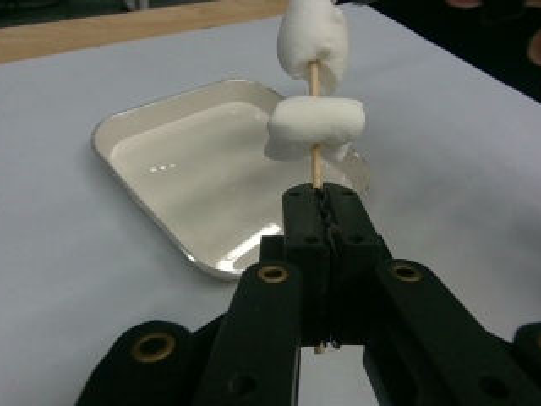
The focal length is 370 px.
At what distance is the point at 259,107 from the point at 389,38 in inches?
10.91

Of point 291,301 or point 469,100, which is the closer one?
point 291,301

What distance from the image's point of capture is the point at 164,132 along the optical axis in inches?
10.91

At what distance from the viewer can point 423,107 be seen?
37.9cm

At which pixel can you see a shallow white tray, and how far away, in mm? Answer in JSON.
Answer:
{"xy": [105, 141], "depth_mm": 247}

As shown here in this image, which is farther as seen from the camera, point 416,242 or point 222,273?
point 416,242

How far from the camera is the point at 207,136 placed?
28.4 centimetres

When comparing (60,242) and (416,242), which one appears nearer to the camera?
(60,242)

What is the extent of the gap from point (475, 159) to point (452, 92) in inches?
4.73

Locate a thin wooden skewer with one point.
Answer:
[316, 170]

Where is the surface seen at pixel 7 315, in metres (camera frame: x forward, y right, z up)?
(0.175, -0.123, -0.053)

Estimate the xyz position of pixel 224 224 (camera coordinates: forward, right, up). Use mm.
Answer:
(232, -29, -13)

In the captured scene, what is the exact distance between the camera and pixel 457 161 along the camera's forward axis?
32.6 centimetres

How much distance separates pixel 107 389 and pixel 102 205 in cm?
19.5

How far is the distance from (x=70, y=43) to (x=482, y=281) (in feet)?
1.40

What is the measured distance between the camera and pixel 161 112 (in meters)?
0.28

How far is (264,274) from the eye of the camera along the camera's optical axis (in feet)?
0.24

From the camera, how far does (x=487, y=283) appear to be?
0.788 ft

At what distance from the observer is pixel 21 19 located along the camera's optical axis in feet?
4.96
